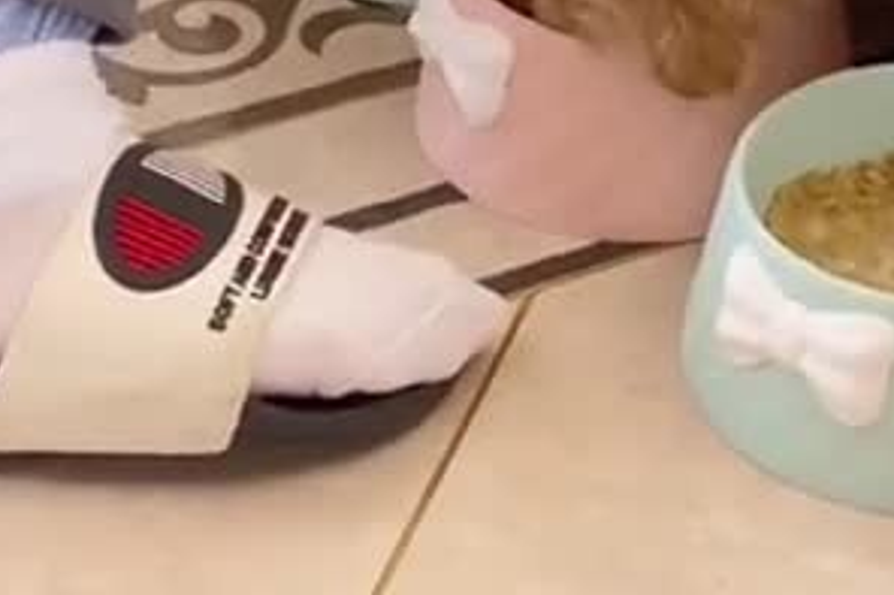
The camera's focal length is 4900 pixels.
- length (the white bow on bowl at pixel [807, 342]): 0.2 ft
